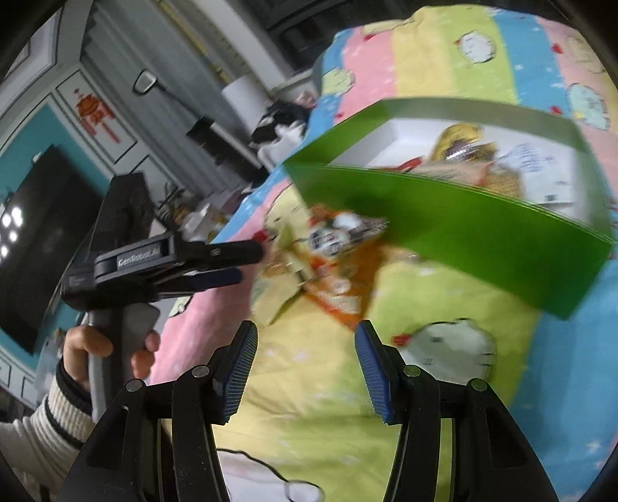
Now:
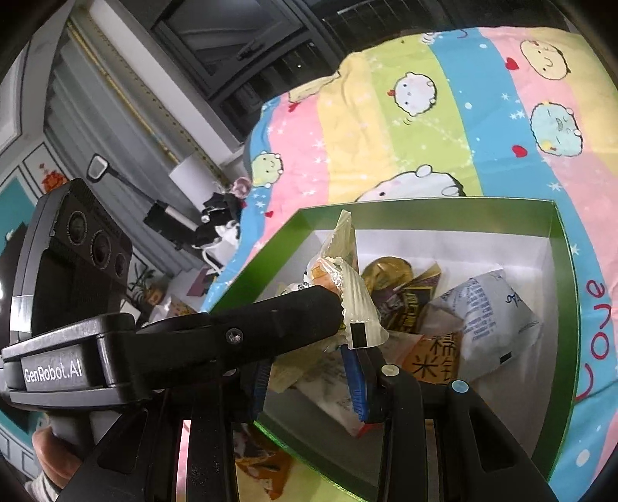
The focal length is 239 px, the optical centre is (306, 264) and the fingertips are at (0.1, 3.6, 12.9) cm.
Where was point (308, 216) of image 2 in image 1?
[389, 106]
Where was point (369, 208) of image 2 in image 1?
[442, 103]
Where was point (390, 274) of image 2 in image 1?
[465, 134]
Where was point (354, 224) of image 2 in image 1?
[427, 115]
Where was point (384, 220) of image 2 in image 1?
[452, 113]
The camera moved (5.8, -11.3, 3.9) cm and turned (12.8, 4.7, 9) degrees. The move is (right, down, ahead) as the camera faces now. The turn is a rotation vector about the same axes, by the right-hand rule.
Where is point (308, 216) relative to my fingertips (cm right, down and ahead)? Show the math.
Match in image 1: (389, 106)
Lens distortion: too large to triangulate
Depth ≈ 28.3 cm
Right of the camera = (x - centre x) * depth / focal length = (308 - 306) * 28.3 / 239 = 0.2 cm
Down from the camera = (y - centre y) * depth / focal length = (216 - 264) * 28.3 / 239 = -5.7 cm
Offset = (right, down, depth) - fingertips = (0.2, -5.7, 28.3) - (0.1, 3.6, 12.9) = (0.1, -9.3, 15.4) cm
Would the fingertips close on that exact spot? no
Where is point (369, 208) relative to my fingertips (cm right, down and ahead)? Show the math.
Match in image 1: (442, 103)
Lens distortion: too large to triangulate
Depth ≈ 22.0 cm
Right of the camera ≈ 6.1 cm
Down from the camera ≈ -5.4 cm
Offset = (right, down, depth) - fingertips = (6.1, -5.4, 22.0) - (0.1, 3.6, 12.9) = (6.0, -9.0, 9.1) cm
Would the fingertips close on that exact spot? no
